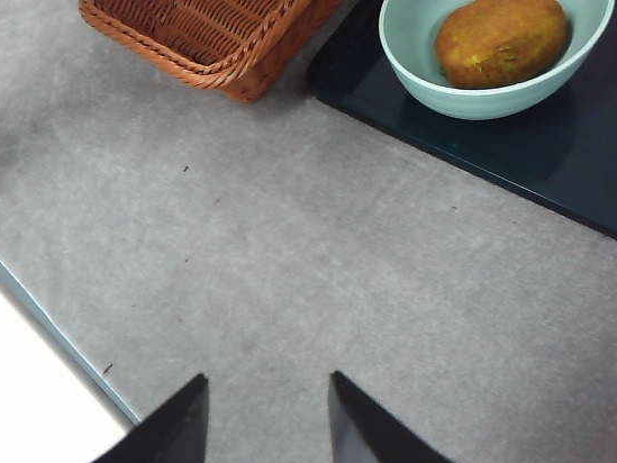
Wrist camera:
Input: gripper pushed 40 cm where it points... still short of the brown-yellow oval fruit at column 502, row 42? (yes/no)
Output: No.
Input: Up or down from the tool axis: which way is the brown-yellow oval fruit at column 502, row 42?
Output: Up.
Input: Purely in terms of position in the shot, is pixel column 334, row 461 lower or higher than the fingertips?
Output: Lower.
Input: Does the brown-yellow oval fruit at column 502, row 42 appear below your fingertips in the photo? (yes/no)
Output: No.
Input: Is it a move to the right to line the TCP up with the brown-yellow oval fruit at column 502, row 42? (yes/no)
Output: Yes.
